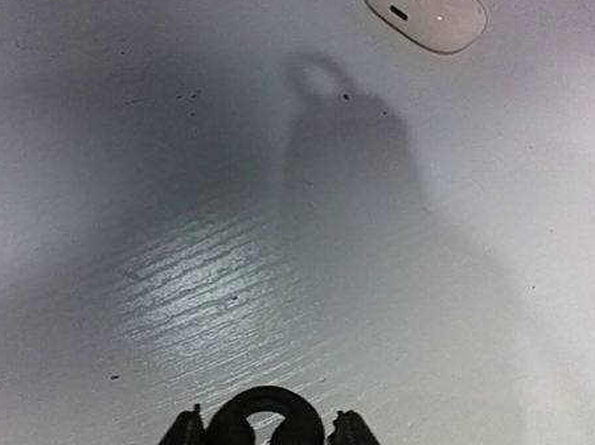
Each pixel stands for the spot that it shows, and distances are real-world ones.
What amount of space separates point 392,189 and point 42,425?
0.387 ft

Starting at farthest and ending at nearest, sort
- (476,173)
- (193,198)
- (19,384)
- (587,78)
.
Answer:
(587,78) → (476,173) → (193,198) → (19,384)

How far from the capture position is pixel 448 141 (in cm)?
15.2

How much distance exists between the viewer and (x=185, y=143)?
0.435 ft

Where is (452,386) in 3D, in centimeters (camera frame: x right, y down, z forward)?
(4.2, 4.4, 11.2)

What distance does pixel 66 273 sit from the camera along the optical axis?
0.107m

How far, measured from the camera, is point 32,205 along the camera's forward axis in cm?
11.4

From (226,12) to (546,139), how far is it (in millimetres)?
139

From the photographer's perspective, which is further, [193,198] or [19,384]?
[193,198]

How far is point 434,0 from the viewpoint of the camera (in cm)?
16.0

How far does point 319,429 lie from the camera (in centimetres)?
9.8

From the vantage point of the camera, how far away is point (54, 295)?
4.10 inches

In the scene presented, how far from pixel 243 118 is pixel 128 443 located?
0.329 ft

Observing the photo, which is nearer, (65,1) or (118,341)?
(118,341)

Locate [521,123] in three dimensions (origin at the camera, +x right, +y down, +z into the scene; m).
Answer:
(0.091, -0.039, 0.165)

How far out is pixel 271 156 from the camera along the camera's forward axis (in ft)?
0.445

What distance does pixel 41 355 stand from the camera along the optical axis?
9.6 cm

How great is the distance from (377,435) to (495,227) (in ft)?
0.249

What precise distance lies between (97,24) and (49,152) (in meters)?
0.063

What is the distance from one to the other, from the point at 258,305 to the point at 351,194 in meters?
0.044

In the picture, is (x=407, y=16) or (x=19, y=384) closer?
(x=19, y=384)

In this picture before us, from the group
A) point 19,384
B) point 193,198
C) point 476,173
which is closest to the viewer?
point 19,384

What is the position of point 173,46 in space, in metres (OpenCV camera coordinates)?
(-0.044, -0.064, 0.151)
